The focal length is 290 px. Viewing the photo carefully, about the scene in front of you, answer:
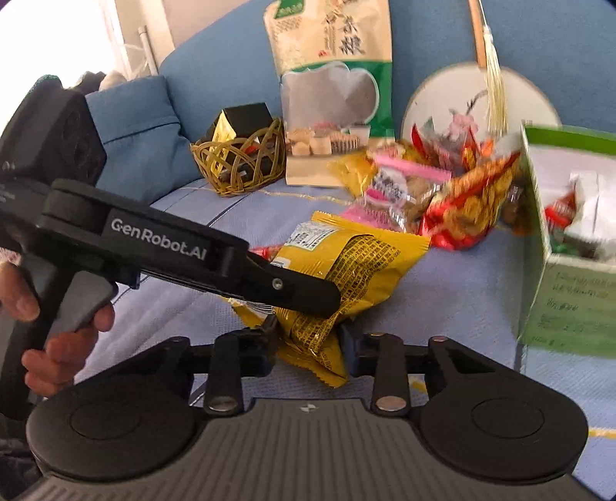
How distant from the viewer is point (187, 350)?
8.3cm

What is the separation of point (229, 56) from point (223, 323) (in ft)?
1.545

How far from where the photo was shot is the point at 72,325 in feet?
0.312

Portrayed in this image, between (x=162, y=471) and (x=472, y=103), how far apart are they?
1.133 feet

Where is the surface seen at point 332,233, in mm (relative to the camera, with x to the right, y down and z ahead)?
(11, -10, 154)

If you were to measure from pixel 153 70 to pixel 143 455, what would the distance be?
0.877 metres

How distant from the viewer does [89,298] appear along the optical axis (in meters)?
0.101

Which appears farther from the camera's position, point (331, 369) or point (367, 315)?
point (367, 315)

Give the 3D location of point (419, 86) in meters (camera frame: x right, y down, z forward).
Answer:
(0.121, -0.189, 0.269)

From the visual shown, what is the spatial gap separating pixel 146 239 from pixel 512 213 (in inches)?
9.95

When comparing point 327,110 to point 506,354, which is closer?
point 506,354

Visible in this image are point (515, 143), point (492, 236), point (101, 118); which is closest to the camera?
point (492, 236)

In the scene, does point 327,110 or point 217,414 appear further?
point 327,110

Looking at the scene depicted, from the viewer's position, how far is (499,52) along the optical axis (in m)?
0.197

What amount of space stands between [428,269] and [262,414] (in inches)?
6.79

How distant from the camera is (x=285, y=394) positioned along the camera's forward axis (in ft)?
0.484

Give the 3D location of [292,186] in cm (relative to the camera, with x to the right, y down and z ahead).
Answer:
(-2.5, -8.5, 36.4)

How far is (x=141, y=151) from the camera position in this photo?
45.4 centimetres

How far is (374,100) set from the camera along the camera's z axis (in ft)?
0.907

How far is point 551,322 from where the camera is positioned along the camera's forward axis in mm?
104

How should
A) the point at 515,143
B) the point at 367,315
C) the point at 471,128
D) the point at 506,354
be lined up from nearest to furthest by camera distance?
the point at 506,354
the point at 367,315
the point at 515,143
the point at 471,128

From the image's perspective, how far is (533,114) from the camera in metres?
0.200

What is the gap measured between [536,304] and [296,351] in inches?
4.85
